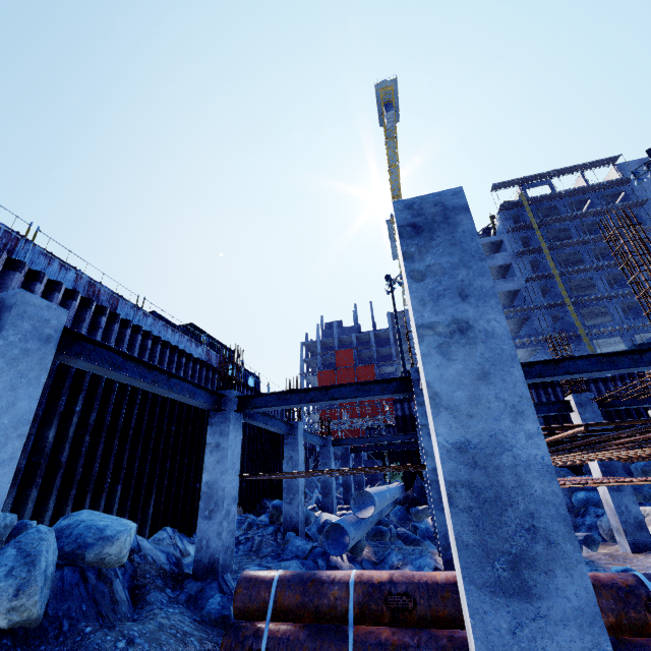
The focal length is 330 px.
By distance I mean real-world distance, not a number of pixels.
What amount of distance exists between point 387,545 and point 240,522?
23.5ft

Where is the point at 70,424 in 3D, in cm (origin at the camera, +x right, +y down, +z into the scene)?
(-690, 269, 882)

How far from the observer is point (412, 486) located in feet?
70.4

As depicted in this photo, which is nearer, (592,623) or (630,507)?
(592,623)

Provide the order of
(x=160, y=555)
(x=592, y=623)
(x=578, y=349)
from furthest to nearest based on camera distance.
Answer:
(x=578, y=349)
(x=160, y=555)
(x=592, y=623)

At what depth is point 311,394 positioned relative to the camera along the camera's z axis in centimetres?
795

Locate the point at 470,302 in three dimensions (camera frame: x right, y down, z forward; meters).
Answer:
(1.06, -0.17, 2.38)

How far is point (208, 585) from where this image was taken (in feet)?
20.8

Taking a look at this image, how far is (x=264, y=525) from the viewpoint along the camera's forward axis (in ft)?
39.2

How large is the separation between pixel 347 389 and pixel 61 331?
5499 mm

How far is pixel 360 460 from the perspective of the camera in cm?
2544

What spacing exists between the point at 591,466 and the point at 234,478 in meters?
10.7

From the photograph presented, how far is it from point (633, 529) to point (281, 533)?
10.4 m

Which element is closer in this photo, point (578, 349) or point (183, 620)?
point (183, 620)

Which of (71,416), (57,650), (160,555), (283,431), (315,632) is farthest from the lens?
(283,431)

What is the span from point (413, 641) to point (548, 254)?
45.7m

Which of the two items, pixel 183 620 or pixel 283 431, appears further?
pixel 283 431

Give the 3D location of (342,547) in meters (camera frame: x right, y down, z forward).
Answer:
(0.43, 5.74, 8.41)

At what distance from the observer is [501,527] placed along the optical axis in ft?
5.89

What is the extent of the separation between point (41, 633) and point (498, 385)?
19.9 ft

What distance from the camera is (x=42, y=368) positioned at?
3982mm

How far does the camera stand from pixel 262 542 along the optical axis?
10641 millimetres

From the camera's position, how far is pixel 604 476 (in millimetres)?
9547
